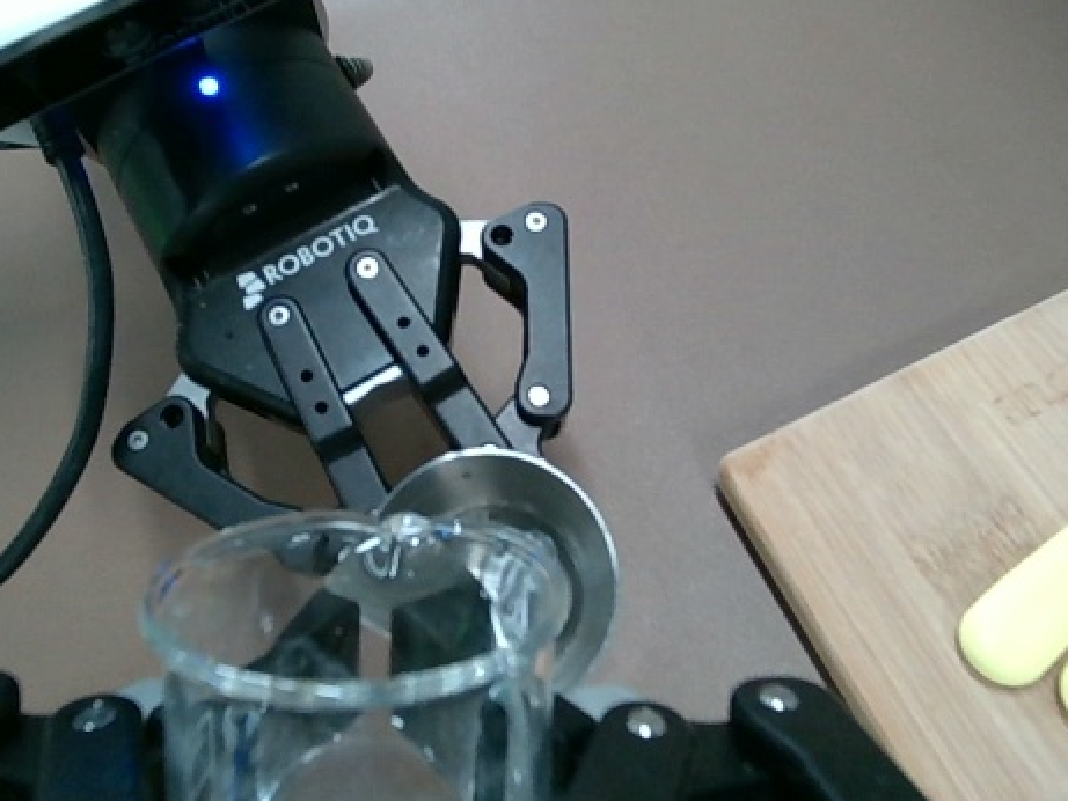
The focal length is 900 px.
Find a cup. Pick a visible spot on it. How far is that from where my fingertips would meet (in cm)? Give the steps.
Where the fingertips would meet: at (397, 638), depth ≈ 16.4 cm
Cup: at (344, 621), depth ≈ 14.5 cm
Forward = object depth − fingertip depth = 14.5 − 16.4 = -1.9 cm
Right of the fingertips ≈ -0.7 cm
Down from the fingertips ≈ -1.0 cm
Distance = √(forward² + right² + down²) = √((-1.9)² + (-0.7)² + (-1.0)²) = 2.3 cm
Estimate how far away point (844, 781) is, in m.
0.090
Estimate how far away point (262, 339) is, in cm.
22.7
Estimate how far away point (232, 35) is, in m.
0.229
